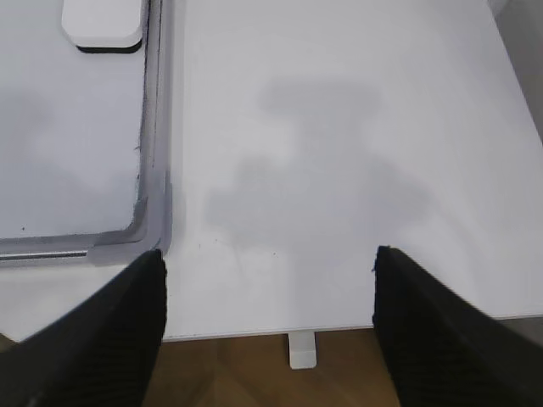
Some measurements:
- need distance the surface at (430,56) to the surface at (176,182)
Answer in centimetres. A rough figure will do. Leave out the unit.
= 25
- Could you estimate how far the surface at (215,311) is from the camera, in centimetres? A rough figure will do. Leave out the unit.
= 27
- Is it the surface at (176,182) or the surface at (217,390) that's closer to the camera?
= surface at (176,182)
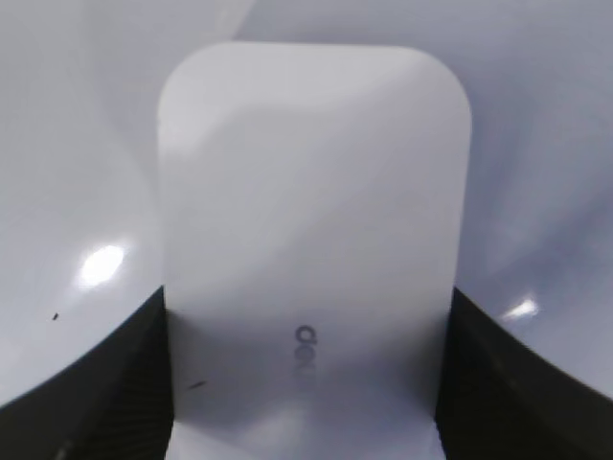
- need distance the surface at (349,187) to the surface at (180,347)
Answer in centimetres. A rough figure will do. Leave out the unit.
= 5
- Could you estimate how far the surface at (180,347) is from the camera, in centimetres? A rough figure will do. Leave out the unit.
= 10
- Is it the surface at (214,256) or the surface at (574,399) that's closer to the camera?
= surface at (574,399)
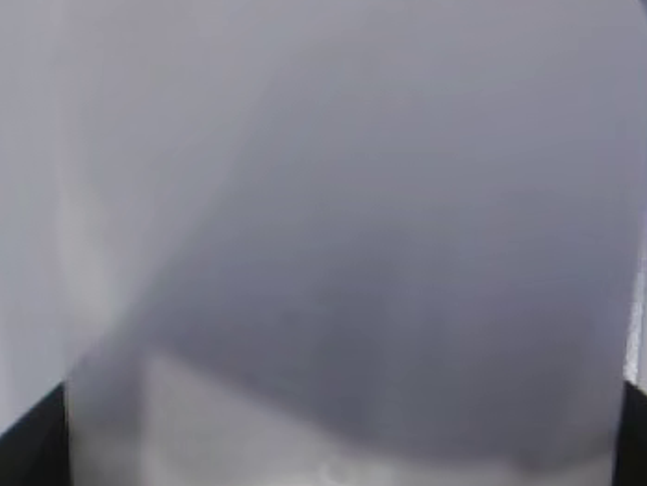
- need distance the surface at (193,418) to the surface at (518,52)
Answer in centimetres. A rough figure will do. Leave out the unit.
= 5
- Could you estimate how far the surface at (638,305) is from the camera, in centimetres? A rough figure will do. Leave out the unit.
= 16
